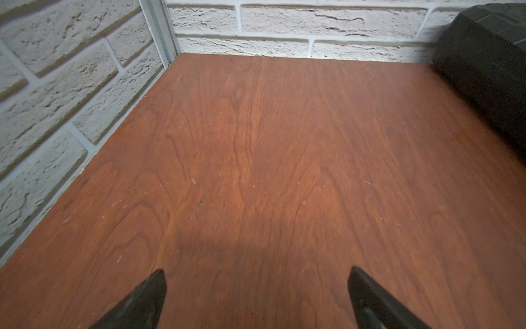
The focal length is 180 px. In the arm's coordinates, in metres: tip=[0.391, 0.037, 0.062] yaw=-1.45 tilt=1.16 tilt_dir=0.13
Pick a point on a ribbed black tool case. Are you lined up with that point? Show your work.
Ribbed black tool case: pixel (466, 62)
Going straight down, the gripper lands at: (261, 291)
Gap right in the image ≈ 0.293 m
Gap up in the image ≈ 0.251 m
Image right, in the arm's axes = (cos(yaw), sin(yaw)) = (cos(-1.45), sin(-1.45)) = (0.121, -0.993)
Image up, in the arm's axes = (-sin(yaw), cos(yaw)) = (0.993, 0.121)
Move = gap right × image right + gap up × image up = 0.293 × (0.121, -0.993) + 0.251 × (0.993, 0.121) = (0.285, -0.261) m
New position = tip + move = (0.391, 0.037) + (0.285, -0.261) = (0.676, -0.224) m
Length of the move = √(0.285² + (-0.261)²) = 0.386 m
Lined up (within 0.02 m)? 0.386 ≥ 0.02, so no
